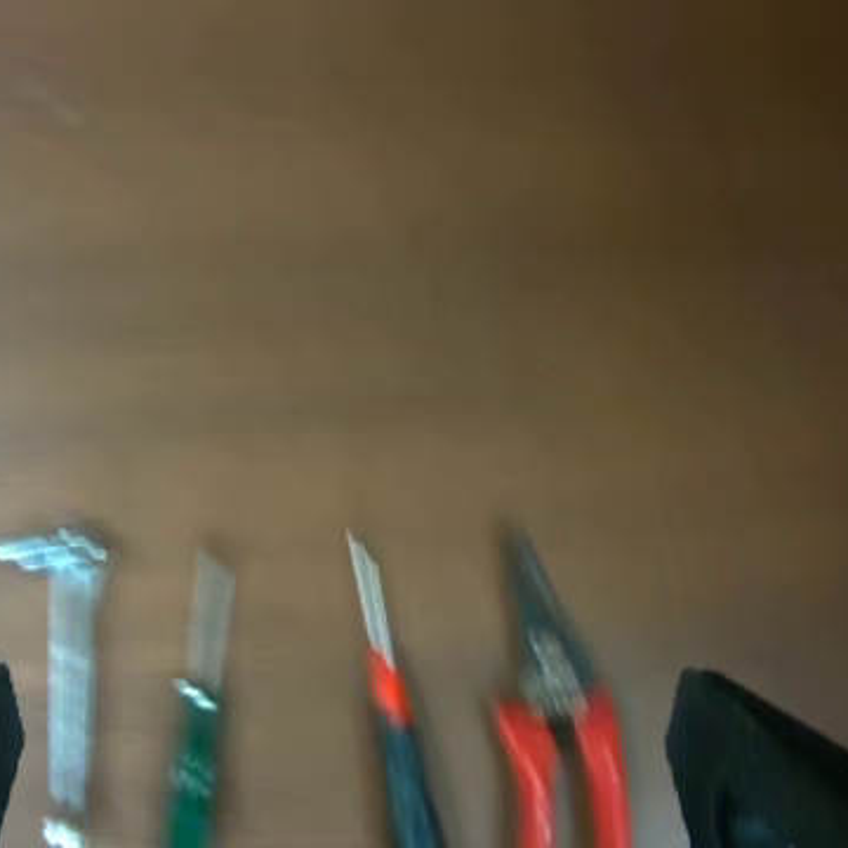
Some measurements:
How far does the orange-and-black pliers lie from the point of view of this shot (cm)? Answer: 32 centimeters
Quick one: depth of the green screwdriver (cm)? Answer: 32 centimeters
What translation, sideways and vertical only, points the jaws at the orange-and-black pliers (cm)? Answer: 9 centimeters to the right, 18 centimeters down
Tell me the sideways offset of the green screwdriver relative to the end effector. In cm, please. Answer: 6 centimeters to the left
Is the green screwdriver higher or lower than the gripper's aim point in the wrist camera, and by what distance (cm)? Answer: 19 centimeters down
